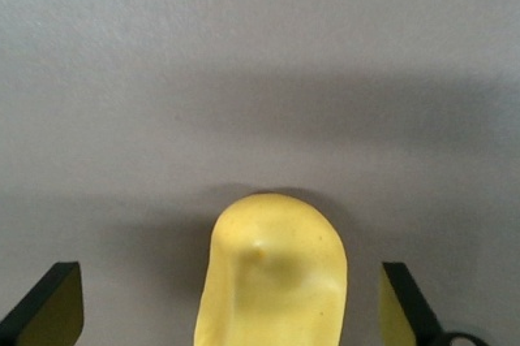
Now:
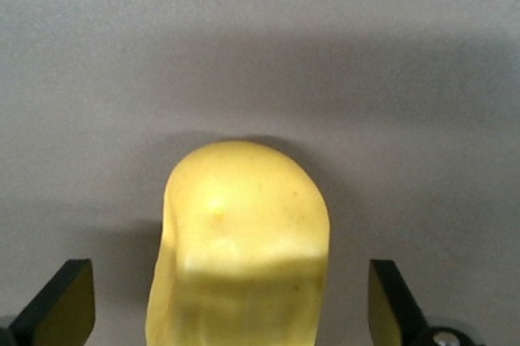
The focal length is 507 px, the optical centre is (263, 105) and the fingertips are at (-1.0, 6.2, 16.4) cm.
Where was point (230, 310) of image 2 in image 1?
[267, 332]
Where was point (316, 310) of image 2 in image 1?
[336, 332]
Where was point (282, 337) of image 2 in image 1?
out of view
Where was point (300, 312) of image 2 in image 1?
[324, 334]
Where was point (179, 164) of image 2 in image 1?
[225, 211]
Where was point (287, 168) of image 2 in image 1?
[312, 217]
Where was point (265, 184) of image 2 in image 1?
[297, 230]
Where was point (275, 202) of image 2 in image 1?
[305, 244]
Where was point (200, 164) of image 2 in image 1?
[244, 213]
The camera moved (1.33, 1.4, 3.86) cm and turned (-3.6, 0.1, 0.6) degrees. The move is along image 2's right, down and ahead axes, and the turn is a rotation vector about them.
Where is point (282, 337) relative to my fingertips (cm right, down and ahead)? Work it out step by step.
Same point in image 1: out of view, so can't triangulate
Depth by eye: about 14.6 cm
Right of the camera = (x - centre x) * depth / focal length = (282 - 263) * 14.6 / 507 = 0.5 cm
Down from the camera = (y - centre y) * depth / focal length = (337 - 105) * 14.6 / 507 = 6.7 cm
Offset = (right, down, depth) - fingertips = (0.5, 6.7, 14.6) - (-1.0, 6.2, 16.4) = (1.5, 0.5, -1.8) cm
Would the fingertips close on that exact spot? yes
